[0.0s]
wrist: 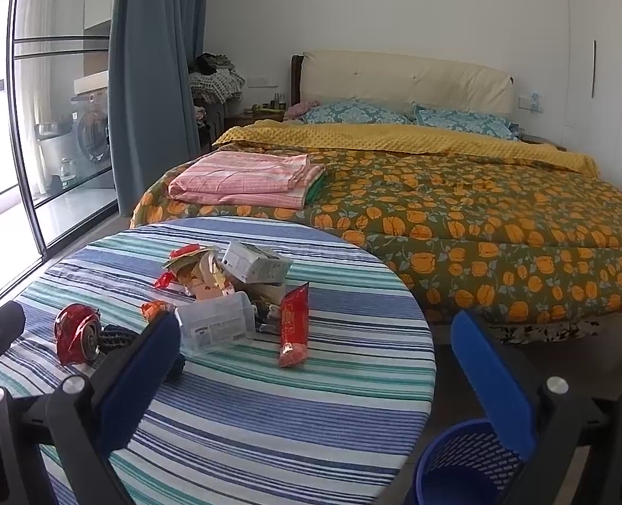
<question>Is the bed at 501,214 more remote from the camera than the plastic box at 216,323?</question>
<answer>Yes</answer>
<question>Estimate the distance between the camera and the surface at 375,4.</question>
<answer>In this image, the depth of the surface at 375,4 is roughly 196 cm.</answer>
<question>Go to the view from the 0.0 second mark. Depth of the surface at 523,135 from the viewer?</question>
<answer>Seen from the camera, the surface at 523,135 lies at a depth of 213 cm.</answer>
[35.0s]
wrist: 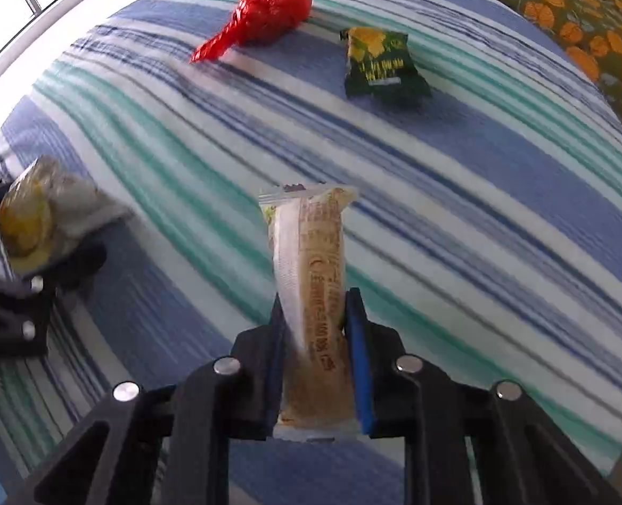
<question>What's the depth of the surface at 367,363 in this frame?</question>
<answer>As far as I can tell, the surface at 367,363 is 8 cm from the camera.</answer>
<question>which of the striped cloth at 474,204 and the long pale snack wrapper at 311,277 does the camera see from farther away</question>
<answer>Depth comparison of the striped cloth at 474,204 and the long pale snack wrapper at 311,277: the farther is the striped cloth.</answer>
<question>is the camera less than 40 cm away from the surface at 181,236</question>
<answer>Yes</answer>
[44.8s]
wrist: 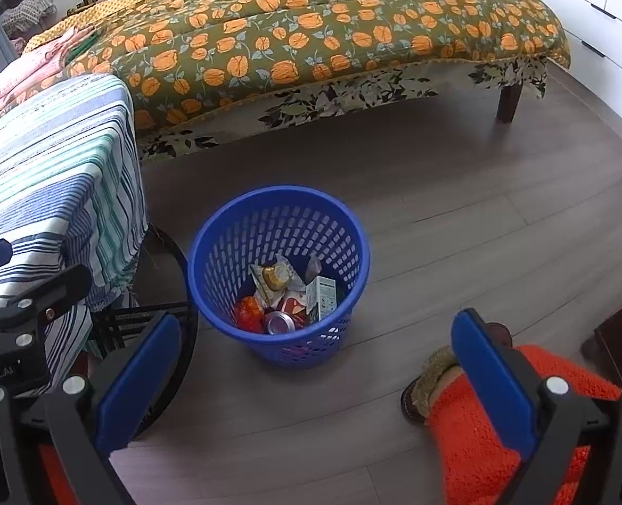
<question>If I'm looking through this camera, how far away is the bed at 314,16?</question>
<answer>From where the picture was taken, the bed at 314,16 is about 53 cm away.</answer>
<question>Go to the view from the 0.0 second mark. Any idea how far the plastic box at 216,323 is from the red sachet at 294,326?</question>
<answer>The direct distance between the plastic box at 216,323 and the red sachet at 294,326 works out to 9 cm.</answer>
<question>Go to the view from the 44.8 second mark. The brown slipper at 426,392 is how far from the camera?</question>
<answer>Relative to the camera, the brown slipper at 426,392 sits at a depth of 46 cm.</answer>
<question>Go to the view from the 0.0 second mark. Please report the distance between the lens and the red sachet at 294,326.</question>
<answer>Seen from the camera, the red sachet at 294,326 lies at a depth of 39 cm.</answer>
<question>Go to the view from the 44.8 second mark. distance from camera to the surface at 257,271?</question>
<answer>As far as I can tell, the surface at 257,271 is 60 cm from the camera.</answer>
